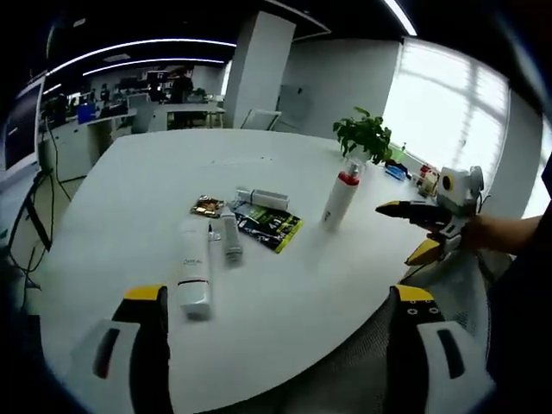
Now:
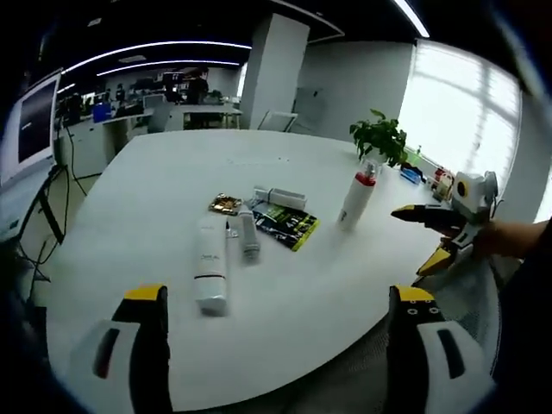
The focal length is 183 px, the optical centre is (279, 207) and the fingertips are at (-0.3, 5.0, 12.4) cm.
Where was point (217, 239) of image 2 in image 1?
[200, 243]
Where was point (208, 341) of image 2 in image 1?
[195, 346]
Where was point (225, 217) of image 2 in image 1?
[207, 220]
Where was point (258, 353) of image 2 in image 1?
[245, 355]
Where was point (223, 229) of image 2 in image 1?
[206, 232]
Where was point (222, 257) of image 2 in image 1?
[204, 261]
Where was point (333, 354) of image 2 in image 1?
[322, 355]
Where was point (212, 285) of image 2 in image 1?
[195, 291]
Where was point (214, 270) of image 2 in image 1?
[196, 275]
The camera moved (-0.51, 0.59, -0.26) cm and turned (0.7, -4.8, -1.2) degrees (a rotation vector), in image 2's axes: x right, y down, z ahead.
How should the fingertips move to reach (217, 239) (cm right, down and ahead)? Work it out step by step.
In image 1: (200, 243)
Lens distortion: small
Without the rotation = (200, 243) rotated by (-0.7, 4.8, 1.2) degrees = (217, 243)
Shift in y = 243 − 239 = 4 px, too small to triangulate
Depth ≈ 27.5 cm
Right of the camera ≈ -9.8 cm
Down from the camera ≈ 5.1 cm
Offset = (right, down, depth) − fingertips = (-9.8, 5.1, 27.5) − (-0.3, 5.0, 12.4) = (-9.5, 0.1, 15.1) cm
Would the fingertips close on that exact spot? no
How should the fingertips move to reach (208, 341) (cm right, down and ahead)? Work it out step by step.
In image 1: (195, 346)
Lens distortion: too large to triangulate
Depth ≈ 15.8 cm
Right of the camera ≈ -8.3 cm
Down from the camera ≈ 15.8 cm
Offset = (right, down, depth) − fingertips = (-8.3, 15.8, 15.8) − (-0.3, 5.0, 12.4) = (-8.0, 10.8, 3.4) cm
Would the fingertips close on that exact spot? no
